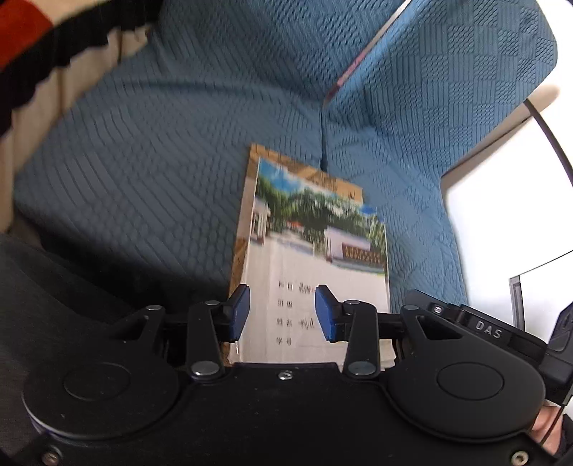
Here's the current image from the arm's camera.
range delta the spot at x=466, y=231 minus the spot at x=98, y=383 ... 54.0 centimeters
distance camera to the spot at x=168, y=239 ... 25.0 centimeters
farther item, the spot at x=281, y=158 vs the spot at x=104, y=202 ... The spot at x=281, y=158
